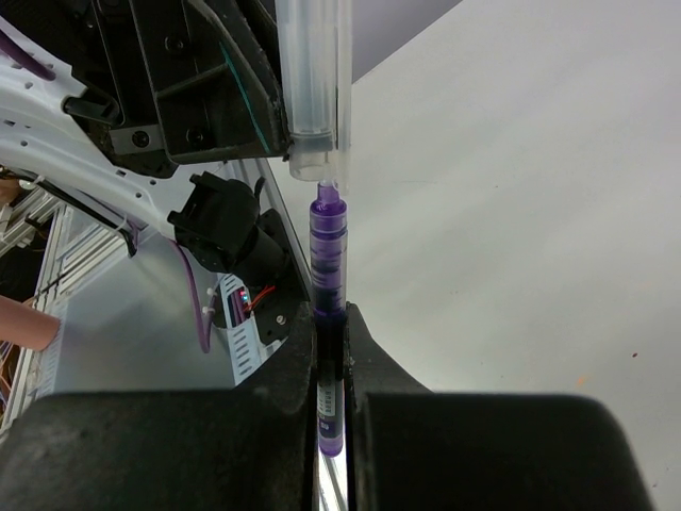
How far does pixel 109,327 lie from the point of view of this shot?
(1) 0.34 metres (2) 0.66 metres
(2) 0.66 metres
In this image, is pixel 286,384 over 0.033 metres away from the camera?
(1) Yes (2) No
(1) Yes
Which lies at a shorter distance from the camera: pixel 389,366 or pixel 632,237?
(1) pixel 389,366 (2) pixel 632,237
(1) pixel 389,366
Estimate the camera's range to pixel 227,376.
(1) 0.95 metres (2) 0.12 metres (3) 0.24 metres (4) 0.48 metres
(4) 0.48 metres
